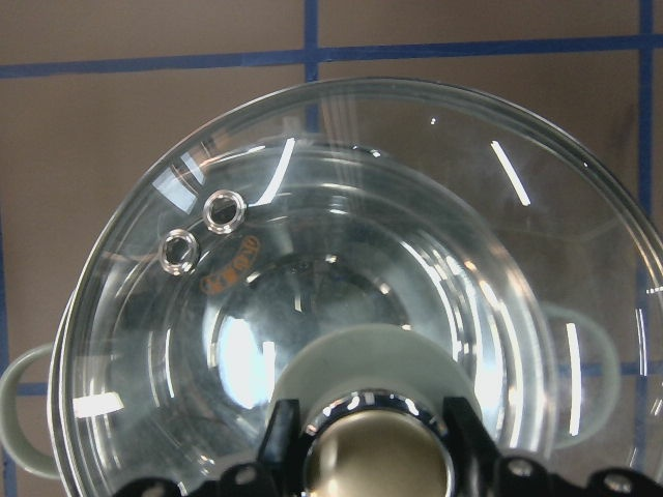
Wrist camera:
Is the camera closer to point (247, 25) than to point (317, 411)?
Answer:
no
Camera-to-point (6, 165) range? Roughly is fine. Spell it out.
Answer:
thirty-five centimetres
Where along the depth axis is point (444, 325), counting from the camera? Roughly is fine. Spell it out.
Answer:
twenty-five centimetres
How far from the camera would you say point (505, 400) is? Roughly is fine. Spell it out.
Answer:
twenty-three centimetres
Point (432, 441) — depth? Roughly is fine. Spell it out.
Answer:
thirteen centimetres
i need the depth for point (644, 229)
Roughly is fine. Spell it out.
Answer:
nineteen centimetres
